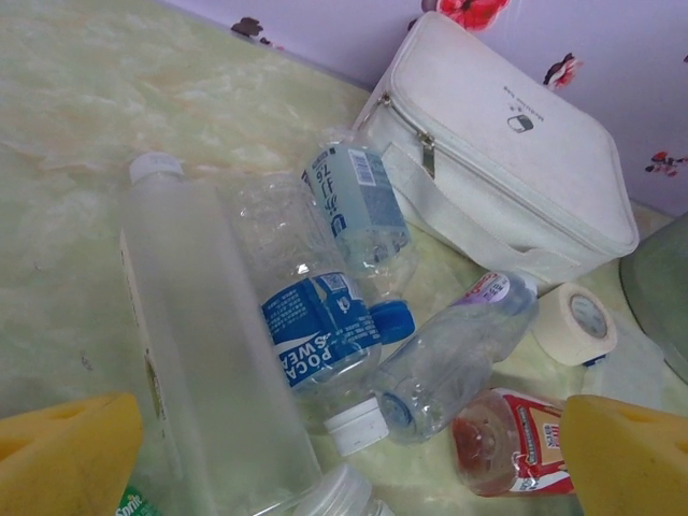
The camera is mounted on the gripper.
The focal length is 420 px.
The vector from the bin located at (x=660, y=289) to the amber bottle located at (x=511, y=442) has a length of 12.9 inches.
The blue-labelled bottle located at (x=317, y=339) lies at a distance from the tape roll located at (x=576, y=324) of about 9.9 inches.
Depth-wise, the bin located at (x=660, y=289) exceeds the surface at (x=406, y=63) by 4.1 inches.
